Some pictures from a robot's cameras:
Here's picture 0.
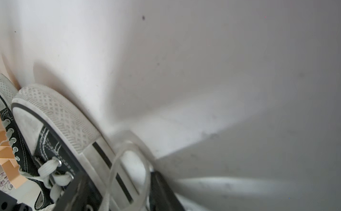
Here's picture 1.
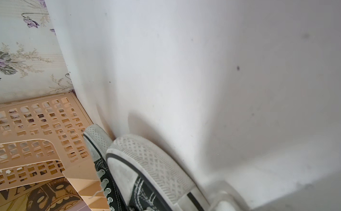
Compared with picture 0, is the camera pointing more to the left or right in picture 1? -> left
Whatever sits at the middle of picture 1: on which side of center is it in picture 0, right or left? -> left
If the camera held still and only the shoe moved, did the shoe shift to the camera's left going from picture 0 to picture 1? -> no
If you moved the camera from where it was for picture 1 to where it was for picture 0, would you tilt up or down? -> down
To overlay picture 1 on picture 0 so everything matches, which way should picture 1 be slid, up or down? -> up
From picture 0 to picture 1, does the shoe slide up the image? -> no
